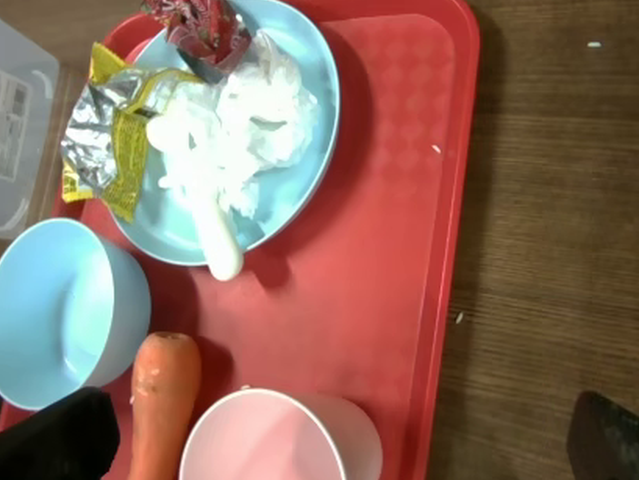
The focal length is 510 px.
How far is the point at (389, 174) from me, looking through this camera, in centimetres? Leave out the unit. 29.4
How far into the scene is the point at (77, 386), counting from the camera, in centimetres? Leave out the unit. 35.1
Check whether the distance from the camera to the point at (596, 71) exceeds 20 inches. Nope
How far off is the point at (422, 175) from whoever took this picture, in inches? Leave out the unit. 11.3
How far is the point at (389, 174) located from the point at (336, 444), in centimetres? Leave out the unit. 15.3
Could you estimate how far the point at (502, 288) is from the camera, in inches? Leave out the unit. 10.2
